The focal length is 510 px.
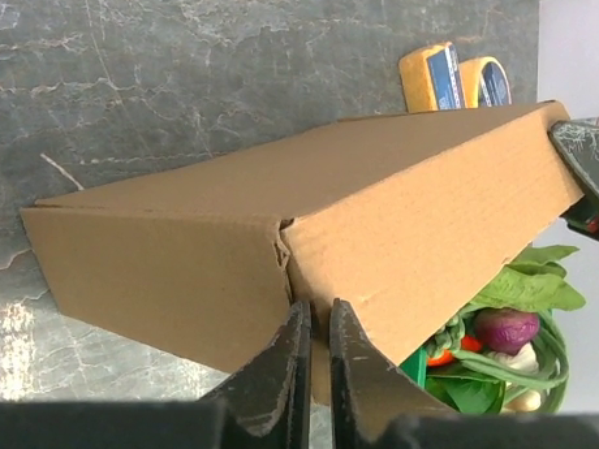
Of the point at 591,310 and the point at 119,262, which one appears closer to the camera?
the point at 119,262

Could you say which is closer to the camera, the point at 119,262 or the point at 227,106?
the point at 119,262

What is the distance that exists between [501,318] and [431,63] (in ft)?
0.97

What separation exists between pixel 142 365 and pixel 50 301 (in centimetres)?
7.0

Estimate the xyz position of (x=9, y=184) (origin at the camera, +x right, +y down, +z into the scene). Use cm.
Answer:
(-14.4, -2.0, 26.1)

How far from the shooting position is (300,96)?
413mm

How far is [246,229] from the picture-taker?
15.1 centimetres

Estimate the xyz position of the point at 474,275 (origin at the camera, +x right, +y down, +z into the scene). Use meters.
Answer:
(0.074, 0.021, 0.211)

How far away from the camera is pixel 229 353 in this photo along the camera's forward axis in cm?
18.4

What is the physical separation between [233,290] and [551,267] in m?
0.49

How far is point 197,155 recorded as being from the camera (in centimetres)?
34.3

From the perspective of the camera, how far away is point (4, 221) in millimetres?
259

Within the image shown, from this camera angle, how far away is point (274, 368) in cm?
9.4

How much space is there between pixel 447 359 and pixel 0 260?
41.3 cm

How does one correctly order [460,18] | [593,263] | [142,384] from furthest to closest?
[593,263], [460,18], [142,384]

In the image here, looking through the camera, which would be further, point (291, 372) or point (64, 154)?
point (64, 154)

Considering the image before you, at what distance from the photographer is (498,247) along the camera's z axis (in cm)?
22.8

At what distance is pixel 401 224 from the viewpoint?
0.18 meters

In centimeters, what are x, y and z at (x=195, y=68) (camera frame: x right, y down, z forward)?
(-6.7, -10.2, 34.2)

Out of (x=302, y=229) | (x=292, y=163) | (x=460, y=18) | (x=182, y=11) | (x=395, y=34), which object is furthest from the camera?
(x=460, y=18)

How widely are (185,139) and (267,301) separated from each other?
20.5cm

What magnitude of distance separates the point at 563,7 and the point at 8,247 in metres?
0.91

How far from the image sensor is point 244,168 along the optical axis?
10.50 inches
